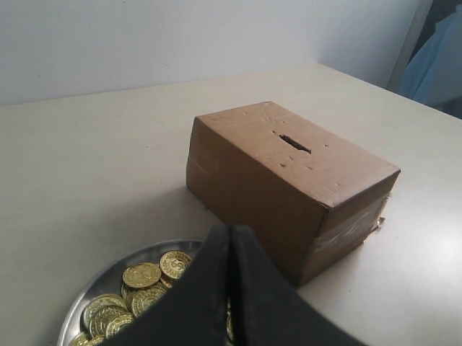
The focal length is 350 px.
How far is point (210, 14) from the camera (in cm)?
75.6
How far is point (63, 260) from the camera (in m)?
0.344
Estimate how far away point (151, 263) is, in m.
0.342
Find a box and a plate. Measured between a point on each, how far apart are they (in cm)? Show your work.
Box: pixel (273, 173), depth: about 33.2 cm
Plate: pixel (108, 281), depth: about 31.7 cm
Difference in the image plane: about 17.6 cm
Depth difference = 33.2 - 31.7 = 1.5 cm
Total distance = sqrt(difference in the image plane^2 + depth difference^2) = sqrt(17.6^2 + 1.5^2) = 17.7 cm
